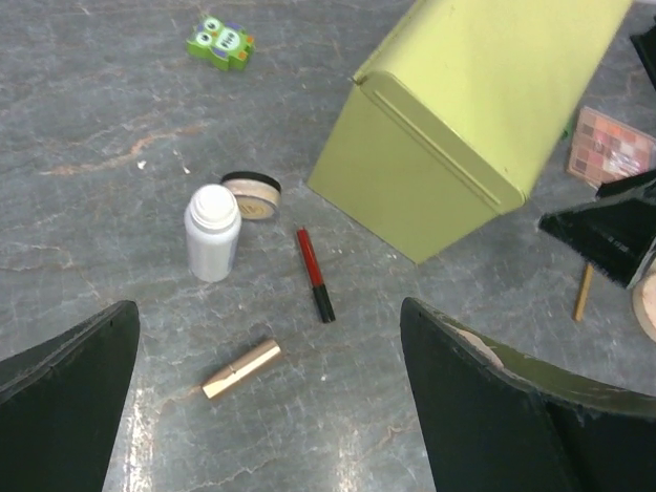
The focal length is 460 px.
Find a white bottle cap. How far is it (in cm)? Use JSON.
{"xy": [212, 207], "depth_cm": 31.7}
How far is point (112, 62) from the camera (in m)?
0.512
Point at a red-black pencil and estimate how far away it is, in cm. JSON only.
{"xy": [320, 293], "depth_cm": 45.6}
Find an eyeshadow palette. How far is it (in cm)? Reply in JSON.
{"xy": [611, 154], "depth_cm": 57.1}
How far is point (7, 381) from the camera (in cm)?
8.1
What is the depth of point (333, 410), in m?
0.434
